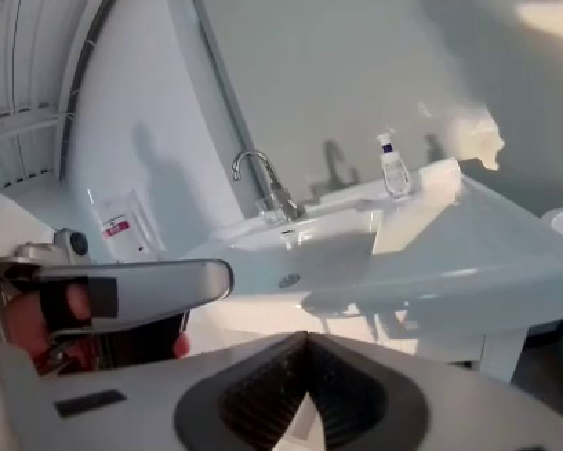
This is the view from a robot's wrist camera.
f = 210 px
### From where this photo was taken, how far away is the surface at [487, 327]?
10.2 centimetres

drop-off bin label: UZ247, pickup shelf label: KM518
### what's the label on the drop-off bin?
it's UZ247

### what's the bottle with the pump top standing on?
the edge of a white sink

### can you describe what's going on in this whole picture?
a gripper is held out in front of a white sink with a curved chrome faucet, and a pump bottle stands on the sink's edge. the view is tilted, with strong light casting shadows on the pale walls. part of a hand shows at the left, and there's a red and white item on the wall.

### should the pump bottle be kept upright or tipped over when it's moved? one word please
upright

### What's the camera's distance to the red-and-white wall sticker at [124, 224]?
134.5 centimetres

